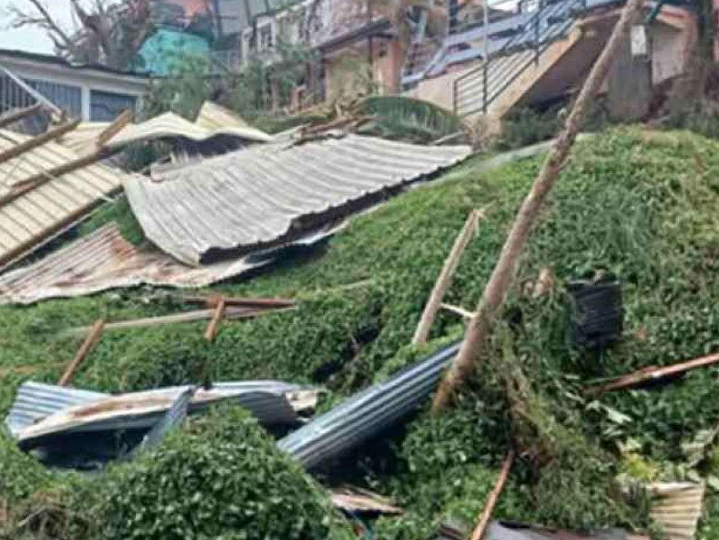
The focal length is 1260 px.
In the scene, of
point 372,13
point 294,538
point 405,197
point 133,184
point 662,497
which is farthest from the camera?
point 372,13

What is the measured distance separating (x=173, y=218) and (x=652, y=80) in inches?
263

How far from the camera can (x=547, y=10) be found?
62.4 ft

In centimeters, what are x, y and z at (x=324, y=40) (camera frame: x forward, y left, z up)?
(2483, 69, 447)

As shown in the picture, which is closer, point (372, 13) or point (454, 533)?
point (454, 533)

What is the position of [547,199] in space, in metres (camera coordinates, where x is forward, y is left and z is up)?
(10.66, -1.54, 0.58)

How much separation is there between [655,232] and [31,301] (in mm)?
6709

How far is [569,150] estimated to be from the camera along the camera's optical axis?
8.23 m

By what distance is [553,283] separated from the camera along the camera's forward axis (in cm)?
881

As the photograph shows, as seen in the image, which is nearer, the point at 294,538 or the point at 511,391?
the point at 294,538

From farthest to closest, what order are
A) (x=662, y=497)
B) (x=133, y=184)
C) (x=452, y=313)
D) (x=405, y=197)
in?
(x=133, y=184) → (x=405, y=197) → (x=452, y=313) → (x=662, y=497)

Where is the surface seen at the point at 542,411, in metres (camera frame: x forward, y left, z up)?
(7.90, -1.12, -0.87)

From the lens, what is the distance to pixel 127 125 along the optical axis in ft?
60.0

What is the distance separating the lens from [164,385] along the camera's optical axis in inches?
414

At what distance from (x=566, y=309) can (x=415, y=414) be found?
50.9 inches

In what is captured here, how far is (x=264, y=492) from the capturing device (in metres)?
6.45

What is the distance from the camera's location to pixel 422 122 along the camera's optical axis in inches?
699

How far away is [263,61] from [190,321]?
45.5ft

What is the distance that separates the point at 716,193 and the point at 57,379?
5873 millimetres

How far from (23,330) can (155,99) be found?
9.91 metres

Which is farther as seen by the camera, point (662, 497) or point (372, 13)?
point (372, 13)

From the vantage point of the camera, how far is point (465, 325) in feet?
29.7

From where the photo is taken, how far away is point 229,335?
35.8 feet
